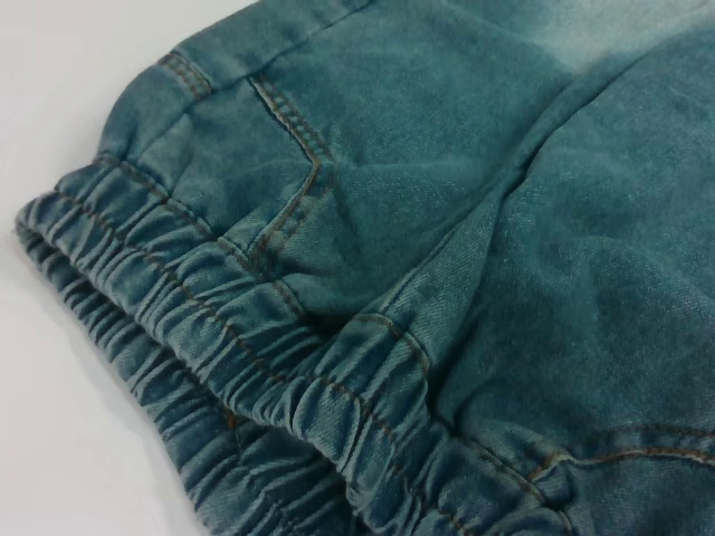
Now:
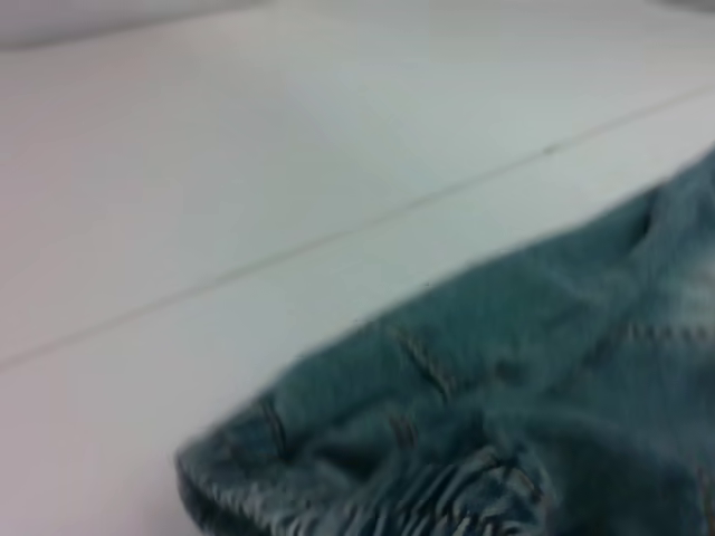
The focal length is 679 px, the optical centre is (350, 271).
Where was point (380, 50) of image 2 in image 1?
out of view
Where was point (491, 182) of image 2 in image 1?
out of view
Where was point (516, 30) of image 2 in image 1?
out of view
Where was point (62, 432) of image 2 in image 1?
out of view
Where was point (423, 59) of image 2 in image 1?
out of view
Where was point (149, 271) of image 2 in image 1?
out of view
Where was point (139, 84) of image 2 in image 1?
out of view
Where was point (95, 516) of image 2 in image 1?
out of view
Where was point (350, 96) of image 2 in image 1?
out of view
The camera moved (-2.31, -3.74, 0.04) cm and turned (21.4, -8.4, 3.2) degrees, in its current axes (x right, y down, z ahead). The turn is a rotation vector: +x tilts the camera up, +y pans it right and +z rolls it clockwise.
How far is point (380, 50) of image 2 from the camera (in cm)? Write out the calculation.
Match in image 1: out of view, so can't triangulate
Depth: about 81.5 cm
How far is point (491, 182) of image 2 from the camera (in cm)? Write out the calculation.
Match in image 1: out of view, so can't triangulate
Depth: about 52.3 cm
